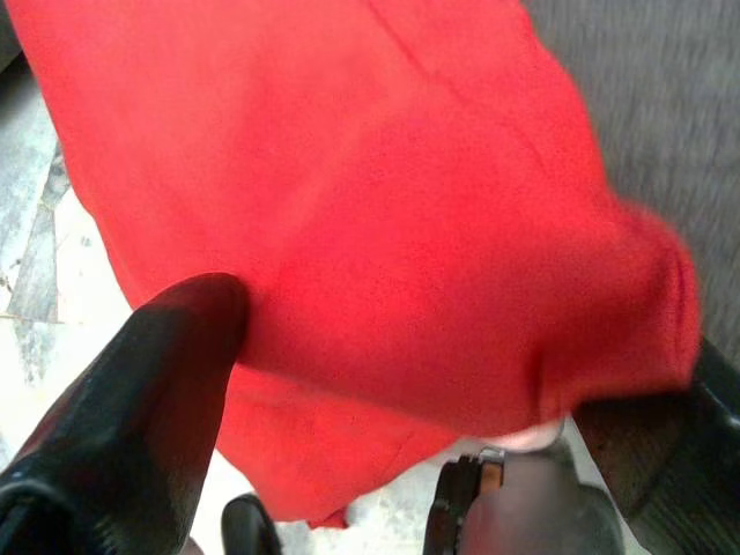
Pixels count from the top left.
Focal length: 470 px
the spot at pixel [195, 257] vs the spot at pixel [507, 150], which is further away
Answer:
the spot at pixel [195, 257]
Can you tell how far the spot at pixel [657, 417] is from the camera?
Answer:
~6.4 cm
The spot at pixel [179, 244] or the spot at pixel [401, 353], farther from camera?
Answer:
the spot at pixel [179, 244]
